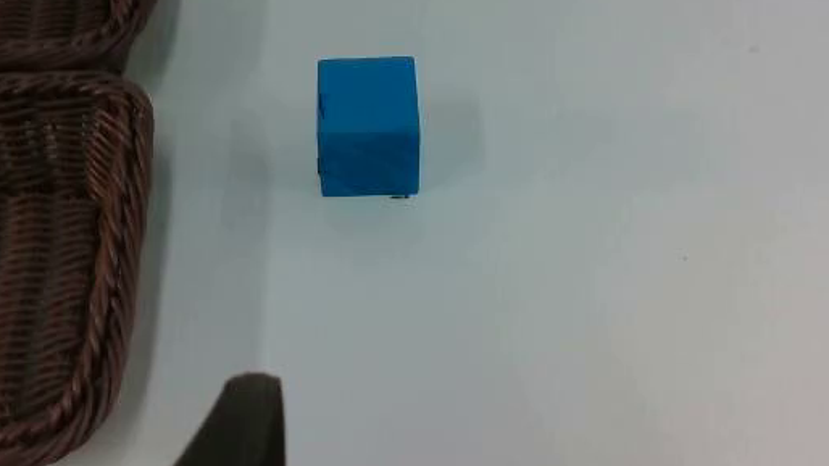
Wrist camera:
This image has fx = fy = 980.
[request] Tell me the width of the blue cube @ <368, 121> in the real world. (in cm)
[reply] 4.6
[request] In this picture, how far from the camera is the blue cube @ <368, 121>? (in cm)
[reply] 45.4
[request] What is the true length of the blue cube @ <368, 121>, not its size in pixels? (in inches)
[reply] 2.6
